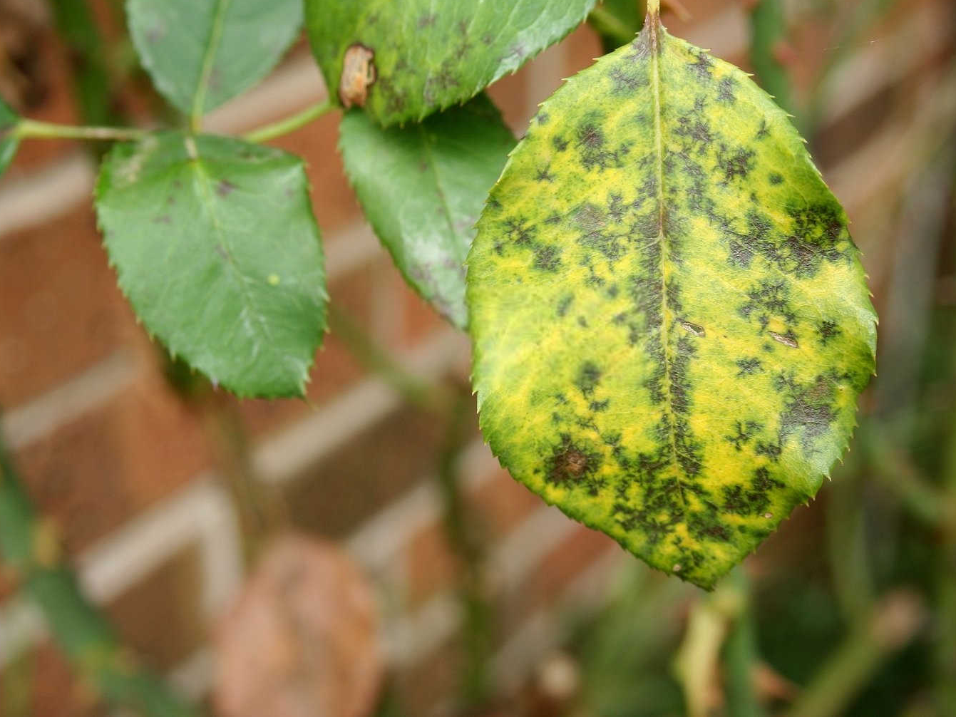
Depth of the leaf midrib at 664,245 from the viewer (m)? Approximately 0.173 meters.
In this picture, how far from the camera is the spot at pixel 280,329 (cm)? Approximately 18.6 centimeters.
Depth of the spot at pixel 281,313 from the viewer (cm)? Approximately 18.6 centimeters.
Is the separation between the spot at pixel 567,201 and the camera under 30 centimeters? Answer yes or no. Yes.
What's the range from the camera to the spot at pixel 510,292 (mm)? Approximately 174 millimeters.
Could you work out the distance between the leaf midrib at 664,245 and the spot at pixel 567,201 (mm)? Approximately 11 millimeters.
